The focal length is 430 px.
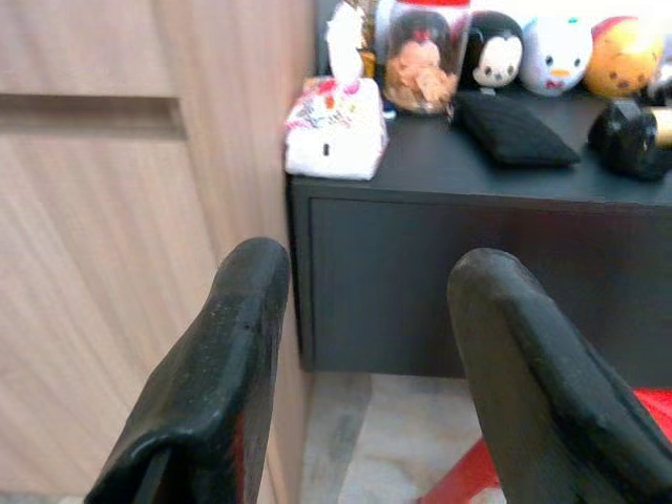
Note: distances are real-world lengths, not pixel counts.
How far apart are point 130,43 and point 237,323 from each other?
0.650 ft

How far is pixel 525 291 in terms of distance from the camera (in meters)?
0.078

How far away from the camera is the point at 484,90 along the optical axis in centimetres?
67.2

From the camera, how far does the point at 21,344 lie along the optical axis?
1.293ft

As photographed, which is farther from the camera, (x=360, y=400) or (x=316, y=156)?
(x=360, y=400)

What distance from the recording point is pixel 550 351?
64 mm

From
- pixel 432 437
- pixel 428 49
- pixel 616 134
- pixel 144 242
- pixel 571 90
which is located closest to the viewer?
pixel 144 242

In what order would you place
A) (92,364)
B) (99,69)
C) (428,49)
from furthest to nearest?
(428,49)
(92,364)
(99,69)

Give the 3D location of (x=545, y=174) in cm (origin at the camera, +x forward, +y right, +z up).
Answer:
(47.2, 23.2, 8.5)

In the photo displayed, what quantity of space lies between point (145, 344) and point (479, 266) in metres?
0.354

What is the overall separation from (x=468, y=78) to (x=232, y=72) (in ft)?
1.687

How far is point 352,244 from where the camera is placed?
0.498 metres

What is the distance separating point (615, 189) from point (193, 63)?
44.1cm

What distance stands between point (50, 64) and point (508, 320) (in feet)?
0.827

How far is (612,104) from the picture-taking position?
51.7cm

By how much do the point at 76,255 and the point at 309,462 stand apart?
615 millimetres

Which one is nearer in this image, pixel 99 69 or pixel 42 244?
pixel 99 69

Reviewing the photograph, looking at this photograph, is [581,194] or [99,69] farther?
[581,194]

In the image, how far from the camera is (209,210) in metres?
0.268

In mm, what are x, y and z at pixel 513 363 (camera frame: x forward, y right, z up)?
(71, 29, -19)

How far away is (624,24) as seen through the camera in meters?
0.640

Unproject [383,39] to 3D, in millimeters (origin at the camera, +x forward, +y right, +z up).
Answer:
(638, 72, 316)

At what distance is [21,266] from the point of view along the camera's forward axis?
1.056 feet
